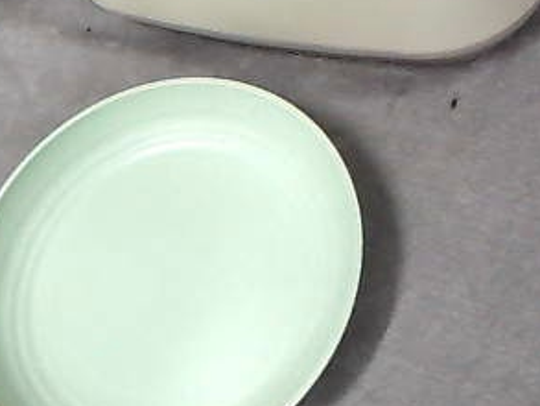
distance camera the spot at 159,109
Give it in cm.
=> 42.0
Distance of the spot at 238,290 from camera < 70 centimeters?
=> Yep
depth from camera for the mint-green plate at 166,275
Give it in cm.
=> 38.8
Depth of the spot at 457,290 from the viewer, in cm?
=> 35.2
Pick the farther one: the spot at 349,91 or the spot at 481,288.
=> spot at 349,91
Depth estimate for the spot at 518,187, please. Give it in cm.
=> 36.5
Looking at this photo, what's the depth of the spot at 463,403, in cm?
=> 33.1
